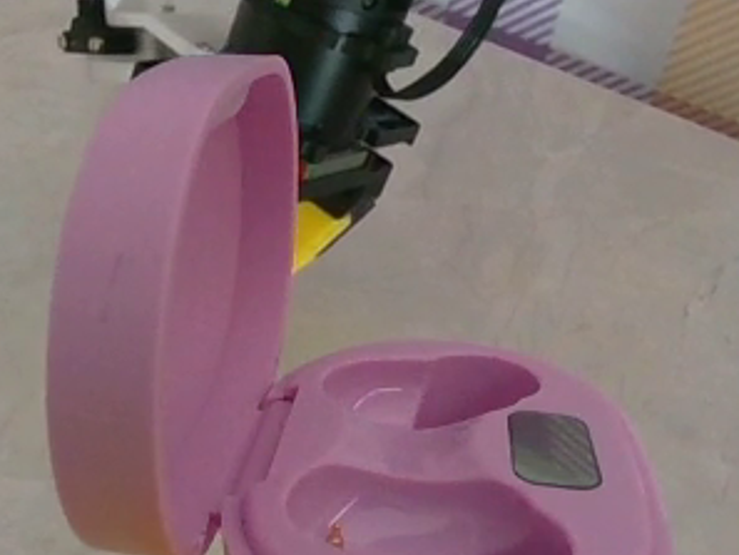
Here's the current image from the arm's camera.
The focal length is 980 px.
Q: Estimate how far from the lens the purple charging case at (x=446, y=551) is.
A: ~3.3 inches
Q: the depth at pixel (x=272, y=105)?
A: ~4.1 inches
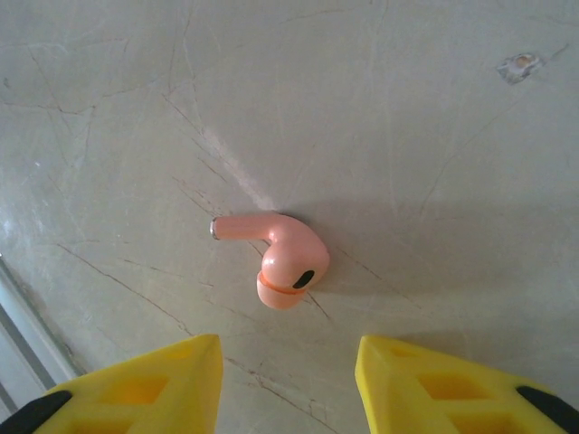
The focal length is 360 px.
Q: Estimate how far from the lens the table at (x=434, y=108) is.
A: ~3.1 inches
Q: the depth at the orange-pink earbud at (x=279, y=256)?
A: ~3.4 inches
